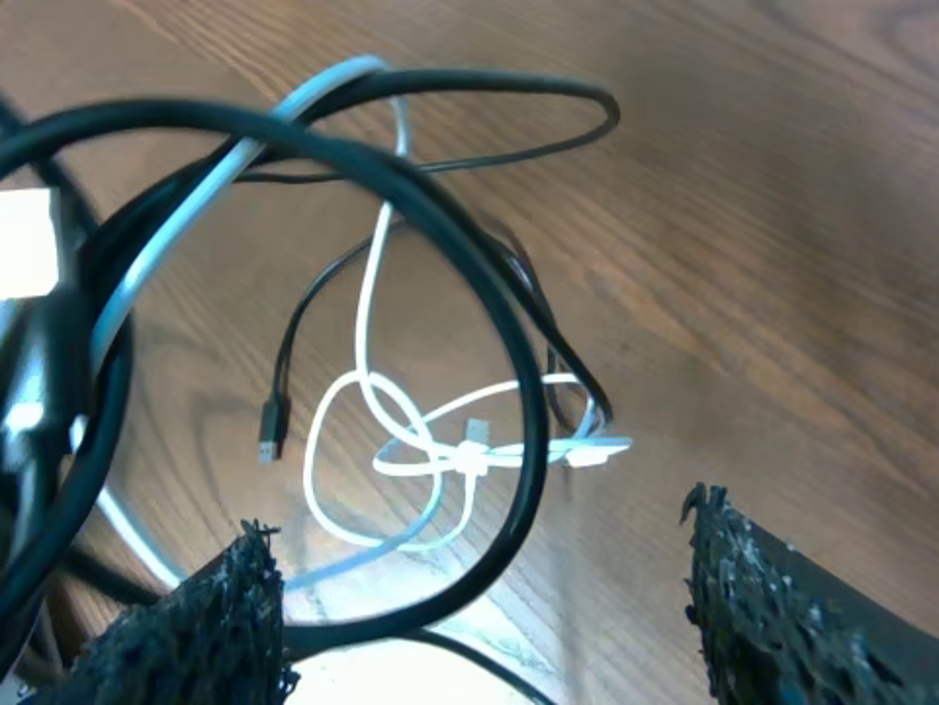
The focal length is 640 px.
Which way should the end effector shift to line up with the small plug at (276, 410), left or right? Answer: left
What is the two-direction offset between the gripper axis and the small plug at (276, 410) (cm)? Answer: left: 12.6 centimeters; down: 14.0 centimeters
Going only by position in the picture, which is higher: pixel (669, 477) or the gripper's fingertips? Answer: pixel (669, 477)
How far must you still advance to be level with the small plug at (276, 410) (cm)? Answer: 29.3 centimeters
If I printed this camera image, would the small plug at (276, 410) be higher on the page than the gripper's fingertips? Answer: yes
